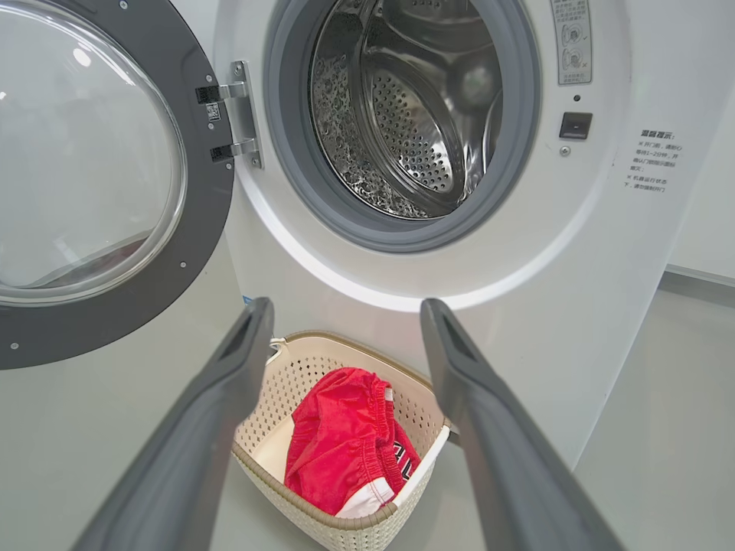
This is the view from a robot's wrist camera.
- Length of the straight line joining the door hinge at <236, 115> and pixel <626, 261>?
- ~45.2 centimeters
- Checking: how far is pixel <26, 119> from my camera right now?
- ~29.3 centimeters
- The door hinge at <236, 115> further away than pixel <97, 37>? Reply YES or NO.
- YES
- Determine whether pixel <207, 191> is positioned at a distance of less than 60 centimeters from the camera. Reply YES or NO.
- YES
